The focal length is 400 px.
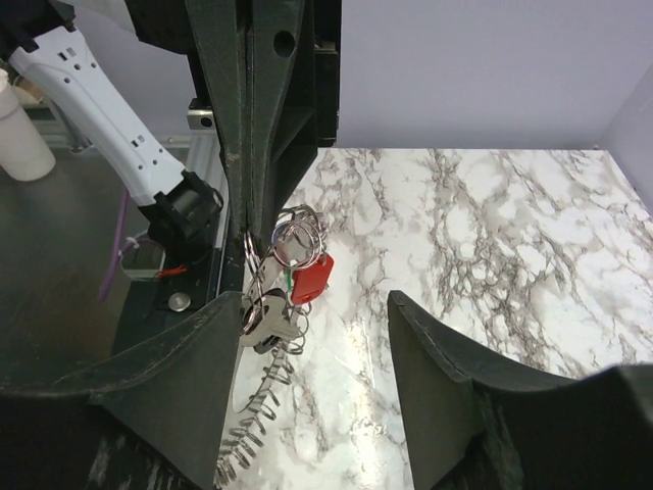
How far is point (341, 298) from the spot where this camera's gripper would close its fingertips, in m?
0.439

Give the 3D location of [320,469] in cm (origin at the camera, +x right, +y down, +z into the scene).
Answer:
(-0.9, 25.2, 45.2)

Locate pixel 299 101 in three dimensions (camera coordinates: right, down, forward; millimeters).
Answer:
(-14, -68, 187)

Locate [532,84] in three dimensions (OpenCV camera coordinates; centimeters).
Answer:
(37.4, -30.0, 73.1)

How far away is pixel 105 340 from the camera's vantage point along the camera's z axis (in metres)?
0.531

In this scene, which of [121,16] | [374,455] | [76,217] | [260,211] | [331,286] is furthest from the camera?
[76,217]

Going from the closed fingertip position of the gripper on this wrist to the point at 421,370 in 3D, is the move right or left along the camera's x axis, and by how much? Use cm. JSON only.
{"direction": "right", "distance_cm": 2.8}

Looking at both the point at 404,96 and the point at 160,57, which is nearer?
the point at 160,57

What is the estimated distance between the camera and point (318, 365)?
0.524 m

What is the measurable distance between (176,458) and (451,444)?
0.056 metres

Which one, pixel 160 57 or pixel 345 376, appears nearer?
pixel 345 376

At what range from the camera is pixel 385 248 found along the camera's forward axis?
641 millimetres

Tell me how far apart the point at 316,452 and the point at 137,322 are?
29.7cm

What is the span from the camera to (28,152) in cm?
66.5

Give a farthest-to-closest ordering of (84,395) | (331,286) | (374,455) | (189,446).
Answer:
(331,286), (374,455), (189,446), (84,395)

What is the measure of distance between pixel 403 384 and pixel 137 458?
0.074 meters

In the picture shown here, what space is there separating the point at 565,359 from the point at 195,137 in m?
0.734

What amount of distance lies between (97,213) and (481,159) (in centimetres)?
70.1

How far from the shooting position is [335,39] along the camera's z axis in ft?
0.608

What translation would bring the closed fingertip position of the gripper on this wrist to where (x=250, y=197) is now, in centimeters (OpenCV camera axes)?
(-2.4, -3.9, 0.5)

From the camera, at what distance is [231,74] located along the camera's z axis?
15.1 centimetres

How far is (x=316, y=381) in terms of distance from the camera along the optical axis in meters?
0.512

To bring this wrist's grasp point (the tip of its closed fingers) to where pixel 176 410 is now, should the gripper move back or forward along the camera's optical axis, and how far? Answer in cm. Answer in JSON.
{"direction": "back", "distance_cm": 6.5}

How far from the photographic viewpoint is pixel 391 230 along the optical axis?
0.665 meters

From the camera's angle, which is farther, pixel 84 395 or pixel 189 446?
pixel 189 446

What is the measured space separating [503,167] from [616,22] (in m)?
0.280

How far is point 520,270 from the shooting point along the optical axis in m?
0.624
